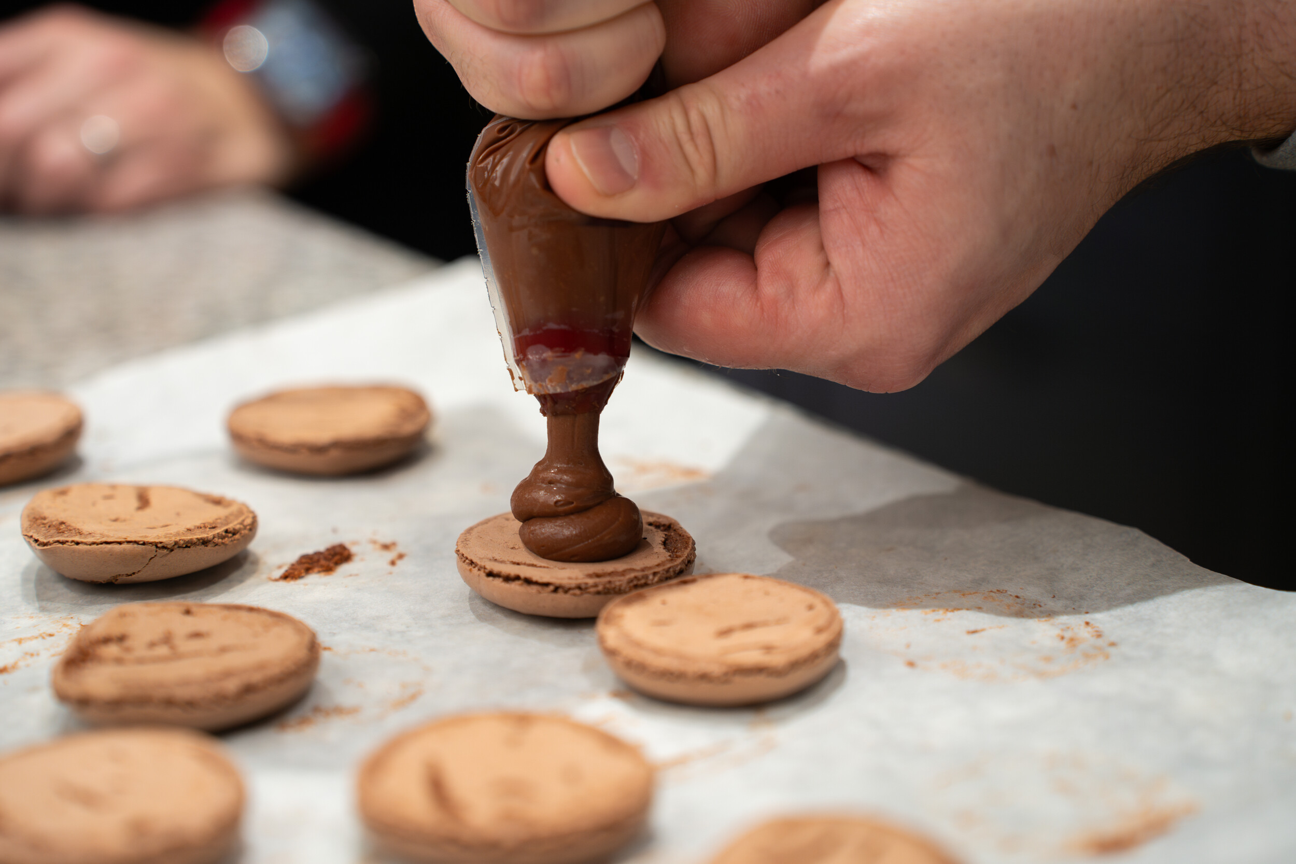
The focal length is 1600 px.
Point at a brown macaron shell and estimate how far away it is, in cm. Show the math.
Pixel: (187, 665)
Edge pixels: (55, 673), (319, 657)
Size in pixels = √((319 − 55)² + (673 − 657)²) = 264 px
True size ≈ 4.1 cm
Depth = focal length × true size / size in pixels = 1600 × 4.1 / 264 = 24.8 cm
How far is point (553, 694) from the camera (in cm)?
25.8
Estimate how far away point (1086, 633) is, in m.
0.270
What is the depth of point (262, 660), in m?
0.249
